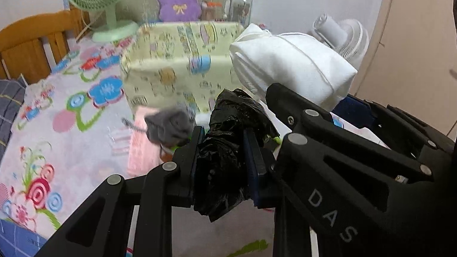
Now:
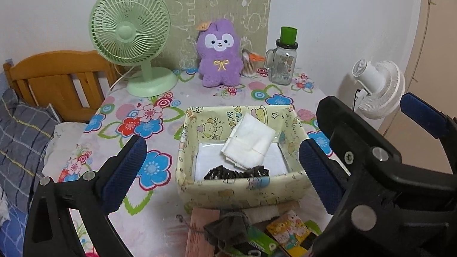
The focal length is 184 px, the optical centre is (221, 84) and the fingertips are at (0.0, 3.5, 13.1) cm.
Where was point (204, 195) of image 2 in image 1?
[146, 80]
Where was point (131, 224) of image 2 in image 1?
[79, 140]
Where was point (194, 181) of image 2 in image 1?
[136, 61]
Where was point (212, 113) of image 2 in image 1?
[164, 28]
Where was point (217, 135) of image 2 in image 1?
[169, 54]
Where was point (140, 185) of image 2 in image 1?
[94, 104]
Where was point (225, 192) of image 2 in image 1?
[165, 72]
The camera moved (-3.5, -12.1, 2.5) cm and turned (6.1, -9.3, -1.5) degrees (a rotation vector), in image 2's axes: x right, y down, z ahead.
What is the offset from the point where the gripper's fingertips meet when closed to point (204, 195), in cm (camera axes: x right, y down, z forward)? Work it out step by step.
Same point in image 1: (146, 80)
Lens distortion: too large to triangulate
Depth: about 19.8 cm
Right of the camera: about -2.2 cm
Down from the camera: about 13.8 cm
From the fingertips = (right, down, depth) - fingertips = (-2.2, 13.8, 19.8) - (0.0, 3.5, 13.1) = (-2.2, 10.3, 6.7) cm
If I closed now, would that point be between the fingertips? no
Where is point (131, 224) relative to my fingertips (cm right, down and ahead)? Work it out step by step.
Same point in image 1: (79, 140)
Lens distortion: too large to triangulate
Depth: about 19.9 cm
Right of the camera: about -14.3 cm
Down from the camera: about 22.2 cm
From the fingertips = (right, down, depth) - fingertips = (-14.3, 22.2, 19.9) - (0.0, 3.5, 13.1) = (-14.3, 18.7, 6.8) cm
If I closed now, would that point be between the fingertips? no
